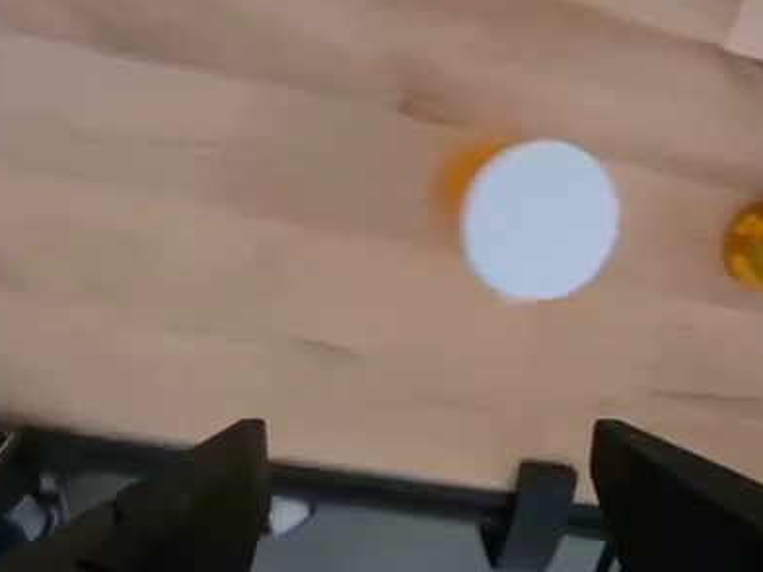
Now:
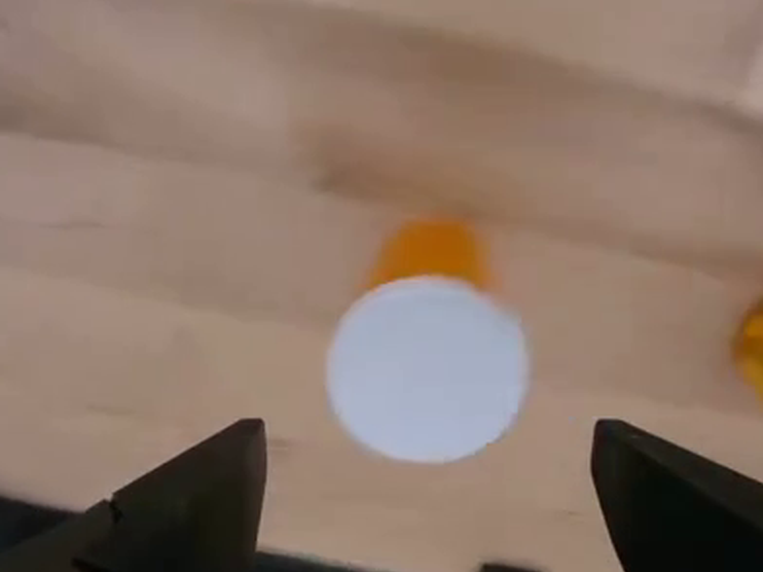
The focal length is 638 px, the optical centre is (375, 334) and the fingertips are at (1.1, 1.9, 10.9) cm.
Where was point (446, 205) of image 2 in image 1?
[500, 126]
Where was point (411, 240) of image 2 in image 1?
[471, 157]
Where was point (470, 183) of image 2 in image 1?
[519, 107]
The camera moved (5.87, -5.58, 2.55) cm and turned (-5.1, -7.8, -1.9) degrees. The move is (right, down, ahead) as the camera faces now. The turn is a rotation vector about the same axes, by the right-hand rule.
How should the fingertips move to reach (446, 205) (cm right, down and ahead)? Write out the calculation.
Match in image 1: (500, 126)
Lens distortion: small
Corrected for the turn = (500, 126) rotated by (5.1, 7.8, 1.9) degrees = (608, 58)
Shift in x = 608 - 446 = 162 px
Pixels from centre = 608 - 375 = 233 px
Depth = (focal length * move right - pixels from centre * move ahead) / shift = (638 * 5.87 - 233 * 2.55) / 162 = (3745.06 - 594.15) / 162 = 3150.91 / 162 = 19.5 cm
Right of the camera = (x - centre x) * depth / focal length = (446 - 375) * 19.5 / 638 = 2.2 cm
Down from the camera = (y - centre y) * depth / focal length = (205 - 334) * 19.5 / 638 = -3.9 cm
Offset = (right, down, depth) - fingertips = (2.2, -3.9, 19.5) - (1.1, 1.9, 10.9) = (1.1, -5.8, 8.6) cm
Between the fingers? no
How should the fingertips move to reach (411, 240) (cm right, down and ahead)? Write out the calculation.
Match in image 1: (471, 157)
Lens distortion: small
Corrected for the turn = (471, 157) rotated by (5.1, 7.8, 1.9) degrees = (574, 92)
Shift in x = 574 - 411 = 163 px
Pixels from centre = 574 - 375 = 199 px
Depth = (focal length * move right - pixels from centre * move ahead) / shift = (638 * 5.87 - 199 * 2.55) / 163 = (3745.06 - 507.45) / 163 = 3237.61 / 163 = 19.9 cm
Right of the camera = (x - centre x) * depth / focal length = (411 - 375) * 19.9 / 638 = 1.1 cm
Down from the camera = (y - centre y) * depth / focal length = (240 - 334) * 19.9 / 638 = -2.9 cm
Offset = (right, down, depth) - fingertips = (1.1, -2.9, 19.9) - (1.1, 1.9, 10.9) = (0.0, -4.8, 9.0) cm
Between the fingers? no
